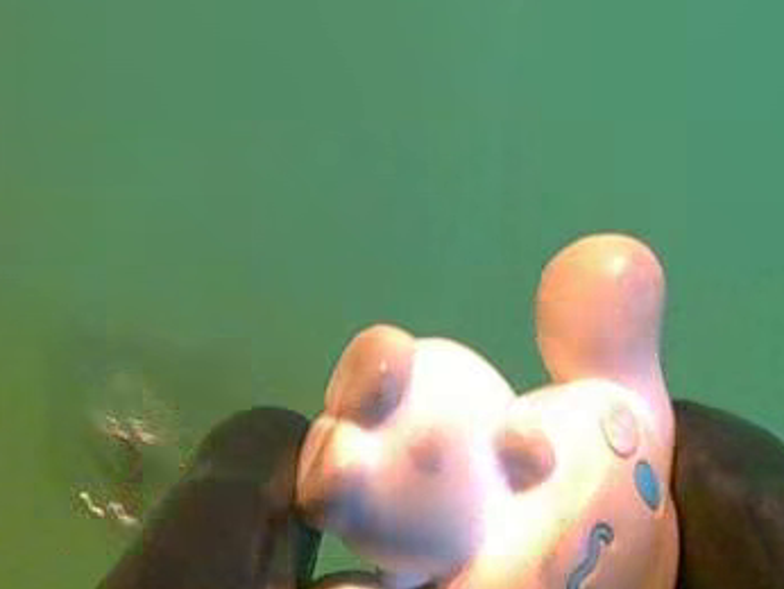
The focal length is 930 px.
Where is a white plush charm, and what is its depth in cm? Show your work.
Position in the image: (515, 522)
Edge pixels: (297, 481), (669, 481)
Size in pixels = 669 - 297 = 372 px
Physical size ≈ 3.4 cm
Distance = focal length × physical size / size in pixels = 930 × 3.4 / 372 = 8.5 cm
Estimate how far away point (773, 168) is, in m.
0.180
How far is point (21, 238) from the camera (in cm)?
23.9
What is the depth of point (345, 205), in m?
0.209
